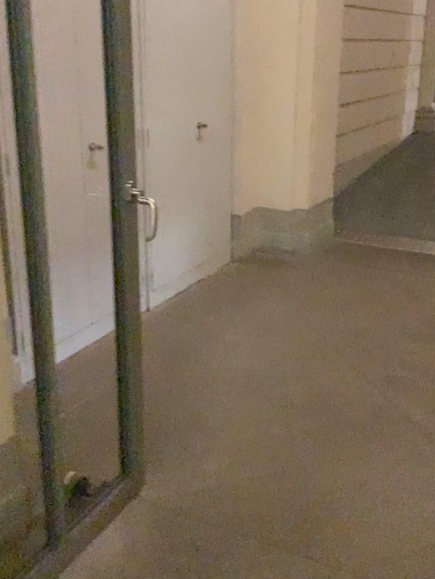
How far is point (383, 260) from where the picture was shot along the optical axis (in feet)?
15.8

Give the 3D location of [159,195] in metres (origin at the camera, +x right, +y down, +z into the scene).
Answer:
(-0.32, -0.52, 3.82)

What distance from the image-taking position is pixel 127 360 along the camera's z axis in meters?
2.27

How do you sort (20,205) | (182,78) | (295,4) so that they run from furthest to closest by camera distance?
1. (295,4)
2. (182,78)
3. (20,205)

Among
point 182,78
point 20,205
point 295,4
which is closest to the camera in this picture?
point 20,205

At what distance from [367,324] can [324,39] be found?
2.01 meters

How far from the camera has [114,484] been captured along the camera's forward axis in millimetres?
2329

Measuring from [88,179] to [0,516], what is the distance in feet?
3.35

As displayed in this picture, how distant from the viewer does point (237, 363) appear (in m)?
3.33

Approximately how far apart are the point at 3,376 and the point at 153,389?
43.3 inches

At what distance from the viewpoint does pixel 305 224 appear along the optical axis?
4897 millimetres

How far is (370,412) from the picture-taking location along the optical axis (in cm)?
290

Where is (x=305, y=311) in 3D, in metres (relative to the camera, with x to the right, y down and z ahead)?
(0.50, 0.13, 3.93)

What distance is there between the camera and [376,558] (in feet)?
6.92

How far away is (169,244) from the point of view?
403 cm

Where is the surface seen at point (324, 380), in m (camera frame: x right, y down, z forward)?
(0.49, 0.41, 3.17)

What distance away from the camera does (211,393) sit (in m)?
3.06

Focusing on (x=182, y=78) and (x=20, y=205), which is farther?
(x=182, y=78)

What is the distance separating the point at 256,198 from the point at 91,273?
2.98 m

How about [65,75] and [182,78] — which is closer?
[65,75]

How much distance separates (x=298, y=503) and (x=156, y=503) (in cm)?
47

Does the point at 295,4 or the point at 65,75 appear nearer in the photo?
the point at 65,75

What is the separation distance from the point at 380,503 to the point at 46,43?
1.76 m
